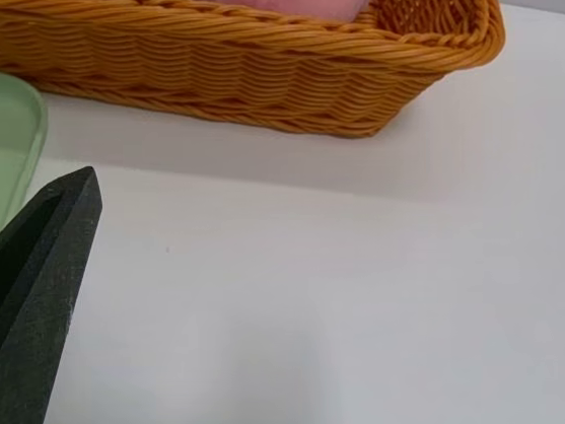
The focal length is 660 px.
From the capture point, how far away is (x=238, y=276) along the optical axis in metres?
0.307

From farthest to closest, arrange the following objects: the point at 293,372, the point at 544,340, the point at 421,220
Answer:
1. the point at 421,220
2. the point at 544,340
3. the point at 293,372

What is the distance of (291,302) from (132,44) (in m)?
0.141

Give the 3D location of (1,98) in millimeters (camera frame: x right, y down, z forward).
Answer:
(-146, -59, 346)

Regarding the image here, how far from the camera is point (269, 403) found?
267 mm

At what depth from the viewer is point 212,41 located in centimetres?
29.5

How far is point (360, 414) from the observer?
270 mm

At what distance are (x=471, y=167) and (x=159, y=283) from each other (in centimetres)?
19.7

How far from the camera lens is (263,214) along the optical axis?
13.18 inches

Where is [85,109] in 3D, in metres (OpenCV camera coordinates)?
(-0.107, -0.056, 0.362)

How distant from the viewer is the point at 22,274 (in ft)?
0.308

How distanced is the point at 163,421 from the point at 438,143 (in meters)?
0.233

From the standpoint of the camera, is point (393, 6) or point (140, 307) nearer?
point (140, 307)

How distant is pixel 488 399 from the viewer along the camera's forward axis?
0.937 ft

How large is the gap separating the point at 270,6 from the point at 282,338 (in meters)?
0.166

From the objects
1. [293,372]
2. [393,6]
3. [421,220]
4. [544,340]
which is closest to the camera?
[293,372]

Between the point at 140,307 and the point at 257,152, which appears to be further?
the point at 257,152

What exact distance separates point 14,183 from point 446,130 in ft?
0.812

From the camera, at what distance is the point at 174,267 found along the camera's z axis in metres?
0.304

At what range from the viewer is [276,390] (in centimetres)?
27.2

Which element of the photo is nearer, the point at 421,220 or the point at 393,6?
the point at 421,220

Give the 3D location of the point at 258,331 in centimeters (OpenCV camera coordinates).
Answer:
(-1.1, 5.2, 28.9)
